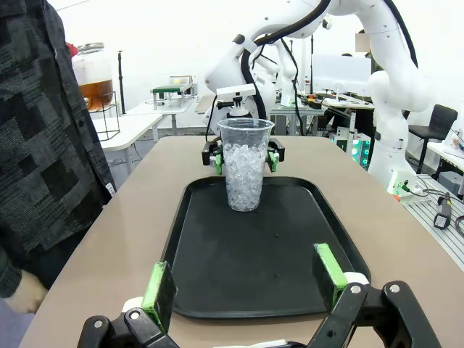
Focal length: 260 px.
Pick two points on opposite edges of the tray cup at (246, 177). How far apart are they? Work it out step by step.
True size ≈ 16.1 cm
Opposite edges: (246, 118), (246, 211)
Size in pixels = 211 - 118 = 93 px
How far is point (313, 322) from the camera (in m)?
0.250
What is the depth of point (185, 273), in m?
0.320
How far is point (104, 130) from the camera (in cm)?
99.2
